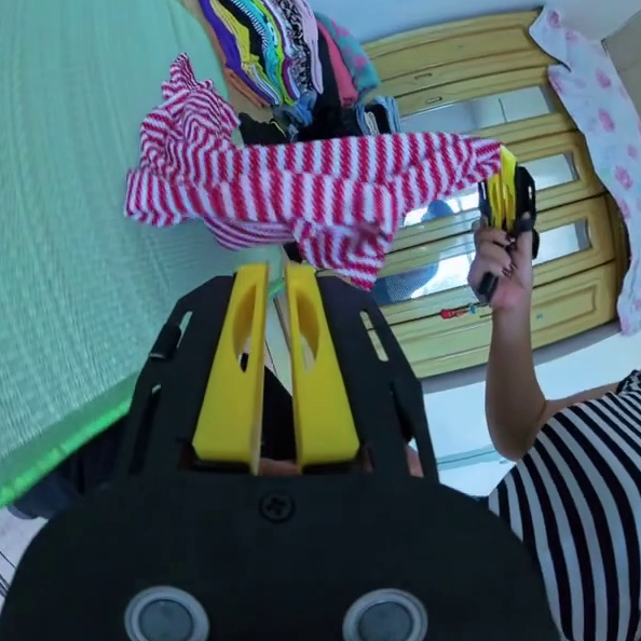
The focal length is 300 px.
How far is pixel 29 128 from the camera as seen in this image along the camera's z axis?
140mm

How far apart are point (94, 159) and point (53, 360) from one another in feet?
0.657

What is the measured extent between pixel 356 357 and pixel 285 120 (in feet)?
3.711

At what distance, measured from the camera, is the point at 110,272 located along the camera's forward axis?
0.231m

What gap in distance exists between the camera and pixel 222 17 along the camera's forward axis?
493 millimetres

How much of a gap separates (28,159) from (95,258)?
10.8 cm

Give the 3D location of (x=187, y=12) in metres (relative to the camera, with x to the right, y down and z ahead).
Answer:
(-0.286, -0.703, 0.410)

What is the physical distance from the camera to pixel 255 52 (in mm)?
540

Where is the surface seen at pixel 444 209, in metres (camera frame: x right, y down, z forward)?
(0.639, -0.536, 1.405)

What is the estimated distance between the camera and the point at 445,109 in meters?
1.200

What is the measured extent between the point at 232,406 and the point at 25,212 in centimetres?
23.7

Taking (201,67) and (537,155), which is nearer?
(201,67)

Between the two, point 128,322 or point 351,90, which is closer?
point 128,322

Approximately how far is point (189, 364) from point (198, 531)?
0.045 m

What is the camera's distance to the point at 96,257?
0.217 metres

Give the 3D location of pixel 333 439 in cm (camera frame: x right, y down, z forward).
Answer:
(0.4, 2.8, 7.0)

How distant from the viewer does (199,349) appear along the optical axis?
0.270 feet

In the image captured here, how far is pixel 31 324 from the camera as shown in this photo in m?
0.153

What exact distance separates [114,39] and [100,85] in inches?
4.29

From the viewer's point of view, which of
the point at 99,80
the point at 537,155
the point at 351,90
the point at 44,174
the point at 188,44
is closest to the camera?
the point at 44,174

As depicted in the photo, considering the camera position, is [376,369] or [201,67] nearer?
[376,369]

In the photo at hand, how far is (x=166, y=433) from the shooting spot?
6.4cm

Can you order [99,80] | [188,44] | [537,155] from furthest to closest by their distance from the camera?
1. [537,155]
2. [188,44]
3. [99,80]
